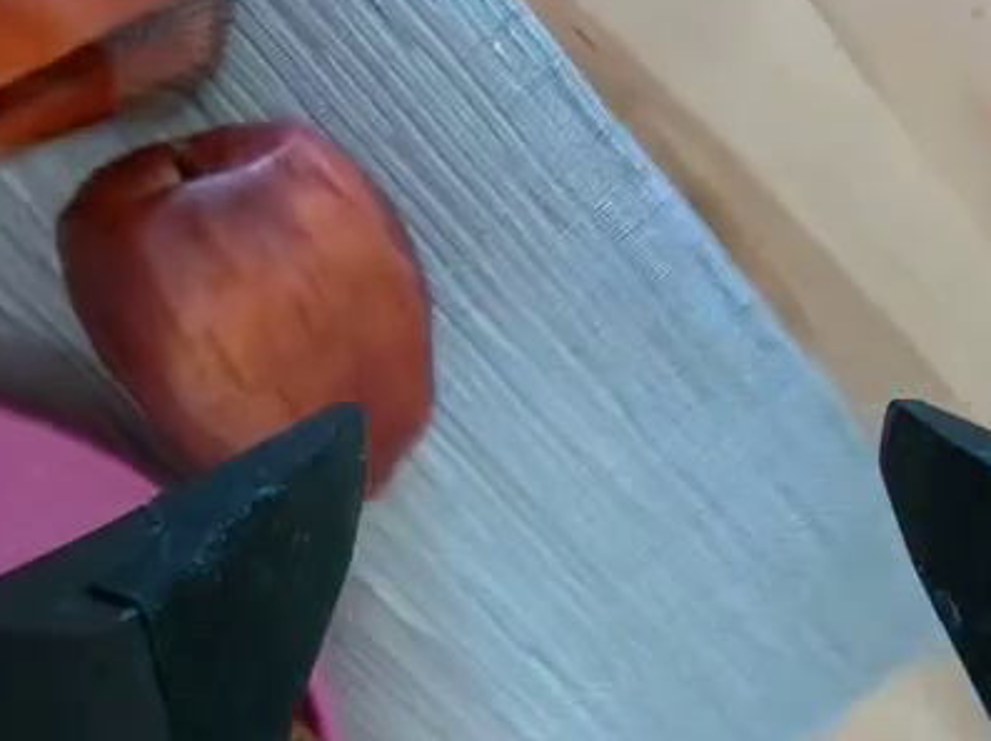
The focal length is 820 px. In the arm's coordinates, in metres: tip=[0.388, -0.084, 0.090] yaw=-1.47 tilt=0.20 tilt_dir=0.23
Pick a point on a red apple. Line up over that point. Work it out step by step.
Red apple: pixel (248, 300)
Spot straight below the gripper: (621, 324)
Offset right in the image ≈ -0.064 m
Offset up in the image ≈ 0.015 m
Image right, in the arm's axes = (cos(yaw), sin(yaw)) = (cos(-1.47), sin(-1.47)) = (0.101, -0.995)
Image up, in the arm's axes = (-sin(yaw), cos(yaw)) = (0.995, 0.101)
Move = offset right * image right + offset up * image up = -0.064 * (0.101, -0.995) + 0.015 * (0.995, 0.101) = (0.008, 0.065) m
Target = tip + move = (0.388, -0.084) + (0.008, 0.065) = (0.396, -0.019) m
Distance to move = sqrt(0.008^2 + 0.065^2) = 0.065 m
Already lined up (within 0.02 m)? 0.065 >= 0.02, so no
